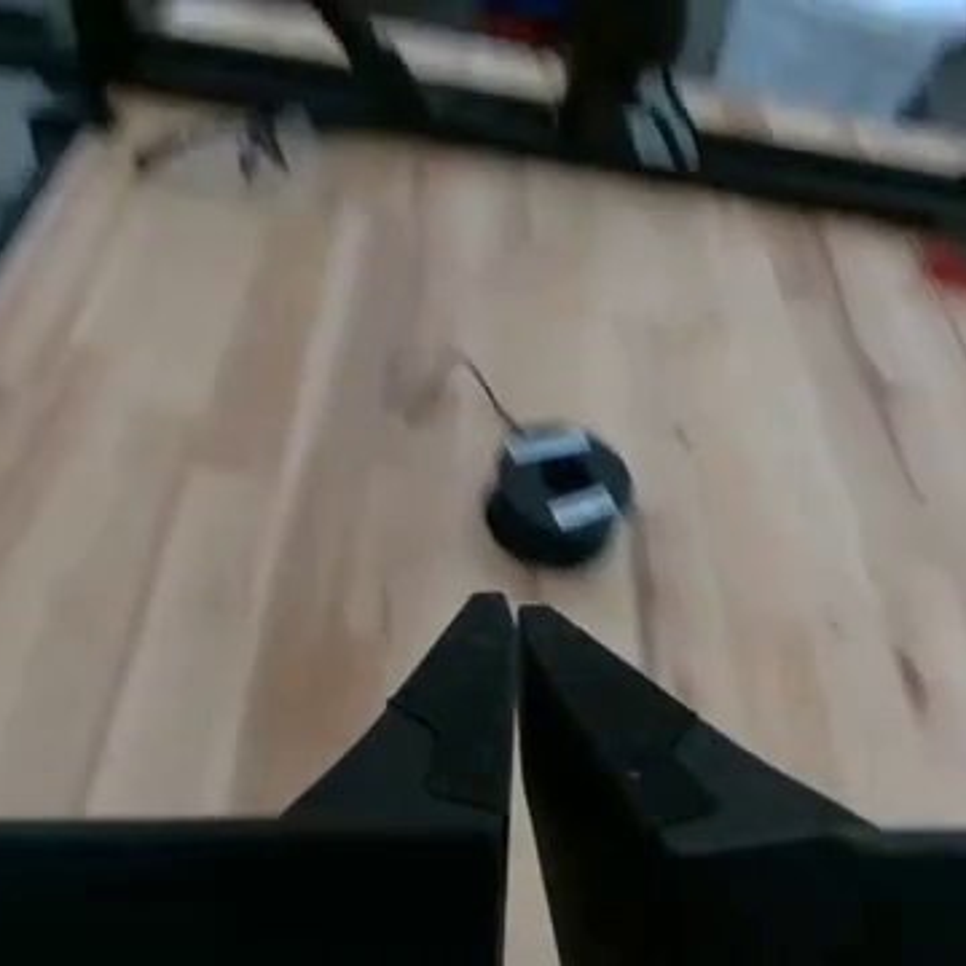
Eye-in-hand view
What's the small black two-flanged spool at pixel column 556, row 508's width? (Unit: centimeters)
Best guess: 6.0 cm.
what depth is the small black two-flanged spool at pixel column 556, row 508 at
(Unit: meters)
Its depth is about 0.405 m.
